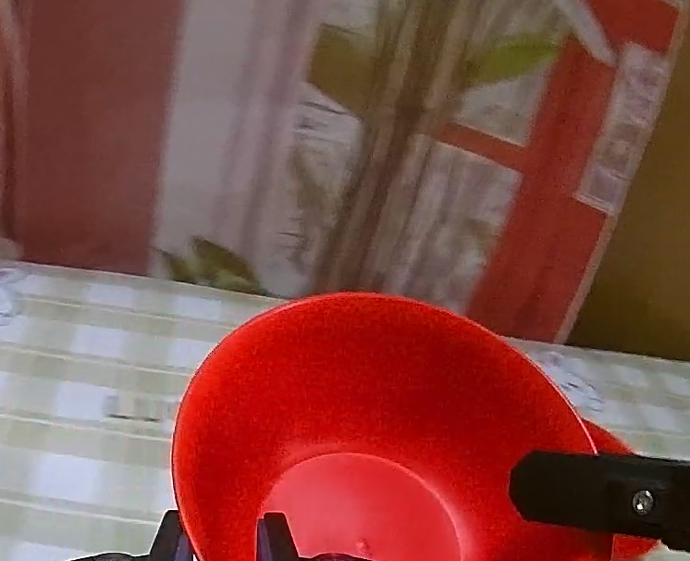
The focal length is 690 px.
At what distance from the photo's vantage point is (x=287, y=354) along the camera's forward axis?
0.701 feet

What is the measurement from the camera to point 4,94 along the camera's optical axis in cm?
44.2

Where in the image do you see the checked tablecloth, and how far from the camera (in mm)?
[13, 387], 358 mm

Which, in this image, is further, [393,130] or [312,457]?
[393,130]

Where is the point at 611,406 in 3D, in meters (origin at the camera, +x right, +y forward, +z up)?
(0.215, 0.528, -0.093)

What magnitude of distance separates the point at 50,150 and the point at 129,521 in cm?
29.4

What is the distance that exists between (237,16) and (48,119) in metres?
0.151

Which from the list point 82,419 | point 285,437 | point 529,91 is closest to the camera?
point 285,437

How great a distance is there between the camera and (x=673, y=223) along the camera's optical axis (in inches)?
23.20

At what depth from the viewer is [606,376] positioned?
22.60 inches

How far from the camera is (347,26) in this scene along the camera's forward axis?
46.9 cm

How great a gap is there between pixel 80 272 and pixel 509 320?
358mm

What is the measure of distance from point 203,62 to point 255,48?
0.037 metres

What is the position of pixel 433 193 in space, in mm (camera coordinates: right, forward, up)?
(69, 545, 67)

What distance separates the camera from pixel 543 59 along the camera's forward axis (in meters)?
0.501

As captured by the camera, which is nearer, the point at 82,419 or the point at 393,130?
the point at 82,419

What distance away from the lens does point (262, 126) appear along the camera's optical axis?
1.641 ft

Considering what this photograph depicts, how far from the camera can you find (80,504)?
11.83 inches
